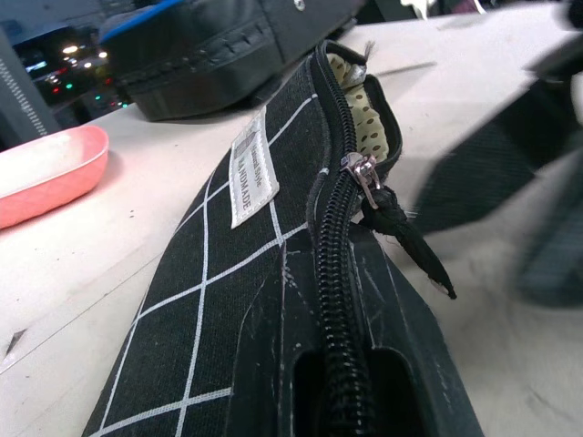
How far is the zipper slider located at (362,169) located from the point at (19,309), in centimetres? Answer in a sentence. It's about 21.3 centimetres.
In terms of depth, which comes first from the camera: the white label located at (252,169) or the point at (132,307)? Tell me briefly. the white label located at (252,169)
The zipper slider located at (362,169) is how far from the camera, in centimetres? Tell me briefly. 8.9 centimetres or so.
how far away is the point at (327,279) from the camera in this shot
(in centimetres) Tell me briefly. Somewhere near 6.8 centimetres.
Checking: how far is the point at (206,362) from my camera right now, in centimetres? Answer in a sentence. That's 10.4 centimetres.
Quick one: depth of the point at (144,220), in centimetres? Tell me briefly. Close to 25.5 centimetres.
